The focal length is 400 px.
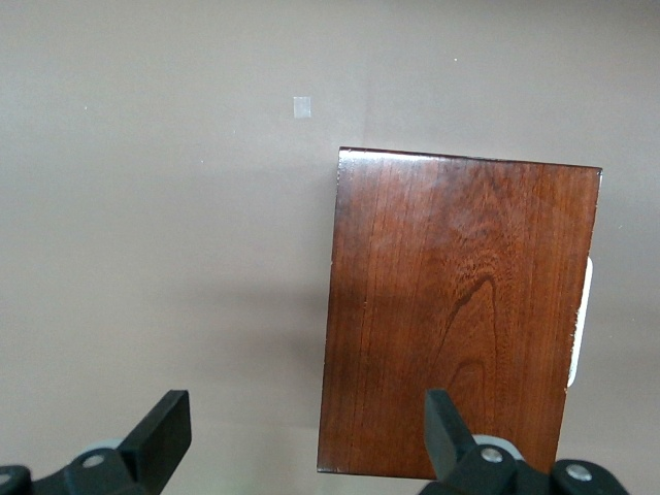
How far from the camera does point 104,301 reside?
0.613m

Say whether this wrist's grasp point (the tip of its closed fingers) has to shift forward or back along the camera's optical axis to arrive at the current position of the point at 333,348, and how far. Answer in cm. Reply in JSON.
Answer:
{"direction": "forward", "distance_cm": 24.2}

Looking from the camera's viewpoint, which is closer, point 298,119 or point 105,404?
point 298,119

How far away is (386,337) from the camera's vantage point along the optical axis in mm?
404

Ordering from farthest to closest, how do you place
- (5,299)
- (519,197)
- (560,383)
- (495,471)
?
(5,299) → (560,383) → (519,197) → (495,471)

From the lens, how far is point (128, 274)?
0.607 m

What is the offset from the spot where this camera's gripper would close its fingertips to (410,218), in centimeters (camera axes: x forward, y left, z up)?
(22.4, -8.6, 9.5)

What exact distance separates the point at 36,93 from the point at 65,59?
65mm

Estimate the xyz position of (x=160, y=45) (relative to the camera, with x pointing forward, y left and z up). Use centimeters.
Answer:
(56.1, 24.5, 29.2)

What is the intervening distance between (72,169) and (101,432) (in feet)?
1.371

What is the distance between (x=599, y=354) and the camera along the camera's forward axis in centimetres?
62.5

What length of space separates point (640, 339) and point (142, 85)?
846 millimetres

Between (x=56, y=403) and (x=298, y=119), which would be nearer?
(x=298, y=119)

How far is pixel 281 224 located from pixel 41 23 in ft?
1.424

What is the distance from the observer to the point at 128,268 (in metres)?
0.606

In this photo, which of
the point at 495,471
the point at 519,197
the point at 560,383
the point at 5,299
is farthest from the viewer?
the point at 5,299

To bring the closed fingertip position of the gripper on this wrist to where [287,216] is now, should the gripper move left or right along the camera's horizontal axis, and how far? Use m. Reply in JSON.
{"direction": "left", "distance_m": 0.058}

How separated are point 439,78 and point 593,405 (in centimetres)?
56.5

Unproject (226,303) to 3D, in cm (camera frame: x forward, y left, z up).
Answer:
(61.3, 16.4, -7.9)

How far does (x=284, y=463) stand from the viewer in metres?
0.648

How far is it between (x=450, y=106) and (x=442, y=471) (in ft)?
1.792

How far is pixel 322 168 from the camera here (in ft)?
1.924

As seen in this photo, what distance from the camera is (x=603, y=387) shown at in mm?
631

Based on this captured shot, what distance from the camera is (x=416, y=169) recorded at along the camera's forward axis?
38.2 centimetres

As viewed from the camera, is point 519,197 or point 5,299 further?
point 5,299

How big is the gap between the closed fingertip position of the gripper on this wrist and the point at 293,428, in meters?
0.527

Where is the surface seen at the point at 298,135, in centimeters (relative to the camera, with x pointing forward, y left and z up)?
(58.0, 5.0, 16.9)
